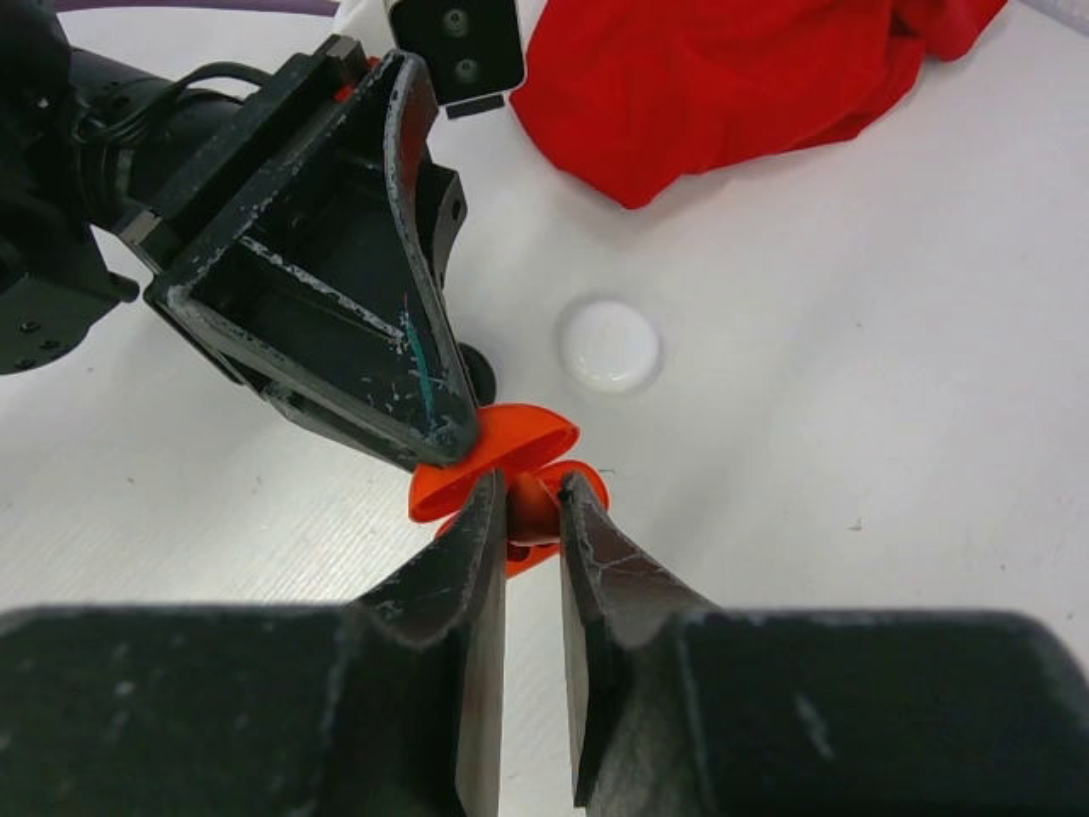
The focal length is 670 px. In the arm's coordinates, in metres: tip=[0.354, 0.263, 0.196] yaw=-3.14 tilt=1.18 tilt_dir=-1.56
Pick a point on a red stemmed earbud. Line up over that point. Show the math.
Red stemmed earbud: at (535, 516)
Going straight down, the gripper lands at: (544, 554)
Error right in the picture ≈ 0.000 m
Error up in the picture ≈ -0.008 m, ignoring height (the point only appears above the landing spot because of the viewpoint)
Picture right, in the arm's axes = (cos(yaw), sin(yaw)) = (cos(-3.14), sin(-3.14)) = (-1.000, -0.002)
Picture up, in the arm's axes = (-sin(yaw), cos(yaw)) = (0.002, -1.000)
Move = error right * picture right + error up * picture up = 0.000 * (-1.000, -0.002) + (-0.008) * (0.002, -1.000) = (0.000, 0.008) m
Goal = tip + move = (0.354, 0.263) + (0.000, 0.008) = (0.354, 0.271) m
Distance to move = sqrt(0.000^2 + 0.008^2) = 0.008 m
Lined up before the move (within 0.02 m)? 0.008 < 0.02, so yes
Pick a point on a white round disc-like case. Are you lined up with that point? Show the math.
White round disc-like case: at (608, 344)
Going straight down, the gripper lands at: (544, 554)
Error right in the picture ≈ 0.032 m
Error up in the picture ≈ 0.104 m
Picture right, in the arm's axes = (cos(yaw), sin(yaw)) = (cos(-3.14), sin(-3.14)) = (-1.000, -0.002)
Picture up, in the arm's axes = (-sin(yaw), cos(yaw)) = (0.002, -1.000)
Move = error right * picture right + error up * picture up = 0.032 * (-1.000, -0.002) + 0.104 * (0.002, -1.000) = (-0.032, -0.104) m
Goal = tip + move = (0.354, 0.263) + (-0.032, -0.104) = (0.322, 0.159) m
Distance to move = sqrt((-0.032)^2 + (-0.104)^2) = 0.109 m
Lined up (within 0.02 m)? 0.109 >= 0.02, so no
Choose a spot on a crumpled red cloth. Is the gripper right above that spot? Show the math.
Crumpled red cloth: at (732, 77)
Going straight down, the gripper lands at: (544, 554)
Error right in the picture ≈ 0.095 m
Error up in the picture ≈ 0.229 m
Picture right, in the arm's axes = (cos(yaw), sin(yaw)) = (cos(-3.14), sin(-3.14)) = (-1.000, -0.002)
Picture up, in the arm's axes = (-sin(yaw), cos(yaw)) = (0.002, -1.000)
Move = error right * picture right + error up * picture up = 0.095 * (-1.000, -0.002) + 0.229 * (0.002, -1.000) = (-0.095, -0.229) m
Goal = tip + move = (0.354, 0.263) + (-0.095, -0.229) = (0.259, 0.034) m
Distance to move = sqrt((-0.095)^2 + (-0.229)^2) = 0.248 m
Lined up (within 0.02 m)? 0.248 >= 0.02, so no
